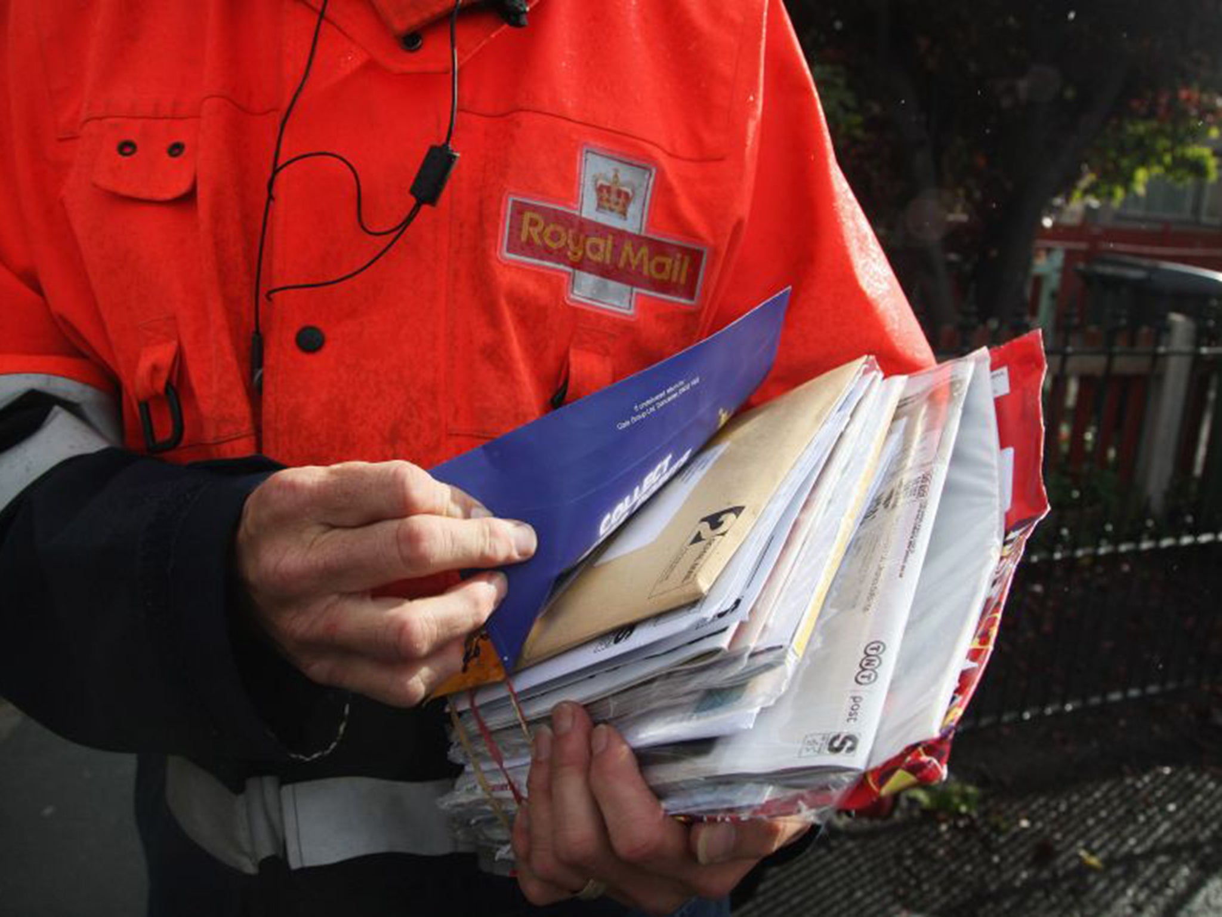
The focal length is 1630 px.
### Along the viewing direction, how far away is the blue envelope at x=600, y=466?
Around 595 millimeters

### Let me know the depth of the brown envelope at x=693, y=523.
Around 603 millimeters

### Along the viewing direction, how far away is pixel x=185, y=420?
Around 664 millimeters

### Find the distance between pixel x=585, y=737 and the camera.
Around 596 millimeters

